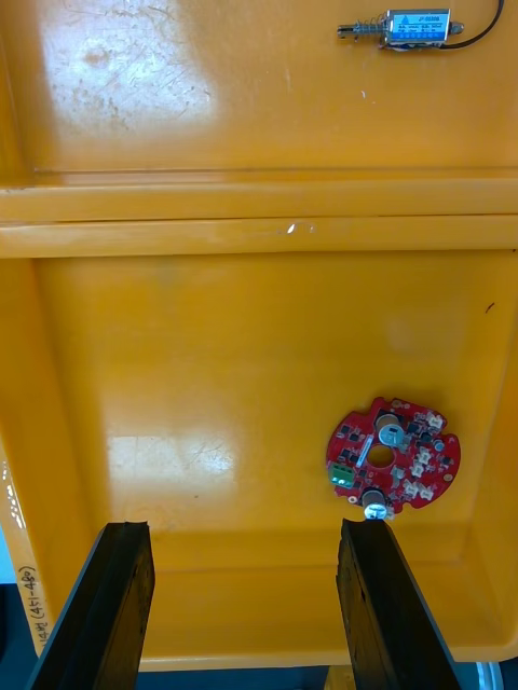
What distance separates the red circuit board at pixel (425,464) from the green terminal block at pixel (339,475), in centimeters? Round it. 6
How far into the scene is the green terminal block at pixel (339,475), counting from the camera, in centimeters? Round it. 30
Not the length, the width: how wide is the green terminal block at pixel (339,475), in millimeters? 18
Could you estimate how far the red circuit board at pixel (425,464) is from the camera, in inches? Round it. 11
